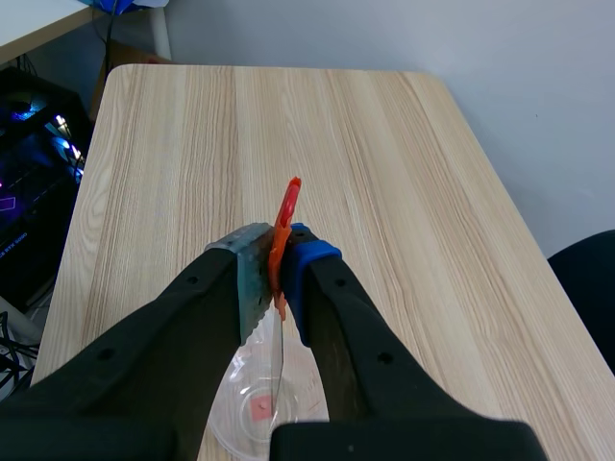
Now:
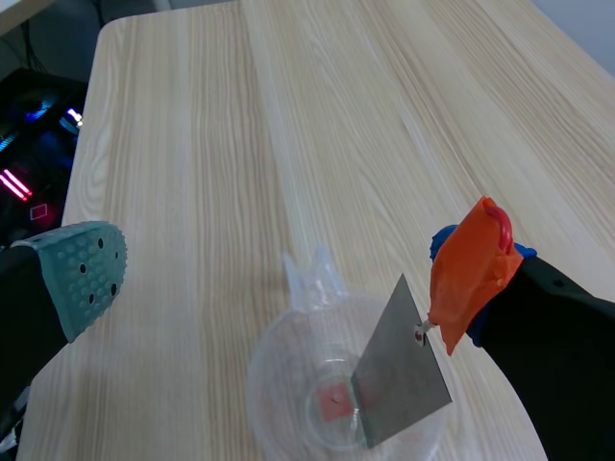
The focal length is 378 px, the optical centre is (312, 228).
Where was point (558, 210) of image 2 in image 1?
[443, 286]
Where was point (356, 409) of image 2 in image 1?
[276, 414]
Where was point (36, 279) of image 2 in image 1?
on the gripper
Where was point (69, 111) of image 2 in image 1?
[56, 117]
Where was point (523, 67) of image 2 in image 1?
[443, 167]
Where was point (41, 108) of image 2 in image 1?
[29, 110]
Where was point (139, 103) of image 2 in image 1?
[138, 148]
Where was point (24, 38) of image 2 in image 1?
hidden
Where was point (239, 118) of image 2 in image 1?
[219, 176]
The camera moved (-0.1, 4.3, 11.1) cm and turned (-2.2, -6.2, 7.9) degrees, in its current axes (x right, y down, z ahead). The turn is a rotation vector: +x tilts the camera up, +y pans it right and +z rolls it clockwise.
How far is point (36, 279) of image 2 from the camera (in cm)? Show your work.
Same point in image 1: it moves with the camera, so can't triangulate
Estimated depth ≈ 7.9 cm
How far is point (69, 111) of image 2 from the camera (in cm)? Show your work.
Same point in image 1: (56, 117)
Lens distortion: small
With the camera's turn undone = (56, 117) rotated by (2.2, 6.2, -7.9) degrees = (97, 141)
Shift in y = 141 − 111 = 30 px
Pixels from centre = 141 − 228 = -87 px
Depth = (focal length × move down − pixels from centre × move ahead) / shift = (378 × 4.3 − (-87) × 11.1) / 30 = (1625.4 − (-965.7)) / 30 = 2591.1 / 30 = 86.4 cm
